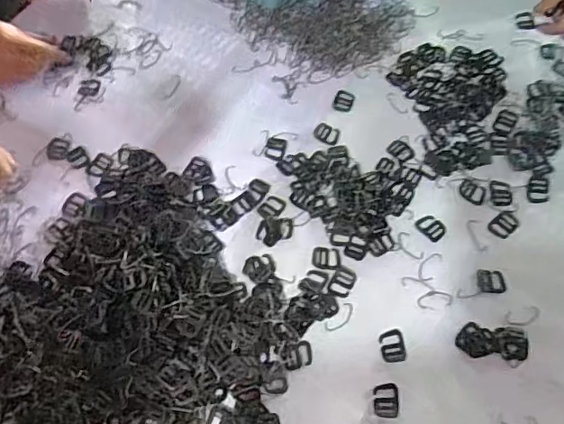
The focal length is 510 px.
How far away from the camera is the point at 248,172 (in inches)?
25.52

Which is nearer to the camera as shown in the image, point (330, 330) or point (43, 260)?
point (330, 330)

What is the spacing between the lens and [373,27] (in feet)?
2.438

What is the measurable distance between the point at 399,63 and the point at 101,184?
43.3cm

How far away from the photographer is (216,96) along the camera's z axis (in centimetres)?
70.9

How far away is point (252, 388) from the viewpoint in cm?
52.1

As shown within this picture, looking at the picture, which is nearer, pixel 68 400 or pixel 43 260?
pixel 68 400

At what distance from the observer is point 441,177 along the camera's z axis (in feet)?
2.064

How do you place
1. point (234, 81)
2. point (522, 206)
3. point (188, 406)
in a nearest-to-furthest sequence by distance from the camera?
point (188, 406), point (522, 206), point (234, 81)

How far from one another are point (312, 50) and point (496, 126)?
0.895 feet

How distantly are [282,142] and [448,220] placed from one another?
22.8 cm

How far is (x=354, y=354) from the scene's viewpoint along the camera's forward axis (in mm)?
541

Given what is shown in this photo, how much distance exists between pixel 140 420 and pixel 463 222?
0.417m

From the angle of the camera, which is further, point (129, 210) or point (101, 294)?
point (129, 210)

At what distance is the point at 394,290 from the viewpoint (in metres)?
0.570

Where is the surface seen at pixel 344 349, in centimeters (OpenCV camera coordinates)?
(6.6, 14.6, 54.3)

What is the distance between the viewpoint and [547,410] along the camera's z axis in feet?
1.660

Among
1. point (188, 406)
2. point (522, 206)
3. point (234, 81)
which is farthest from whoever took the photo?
point (234, 81)

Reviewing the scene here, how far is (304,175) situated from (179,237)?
17.0 centimetres

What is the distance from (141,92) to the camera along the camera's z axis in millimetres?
719

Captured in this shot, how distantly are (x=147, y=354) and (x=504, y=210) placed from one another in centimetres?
43.6

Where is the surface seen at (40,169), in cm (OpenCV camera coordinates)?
(-31.6, -5.6, 67.2)

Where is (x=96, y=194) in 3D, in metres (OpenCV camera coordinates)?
(-0.234, -0.022, 0.647)
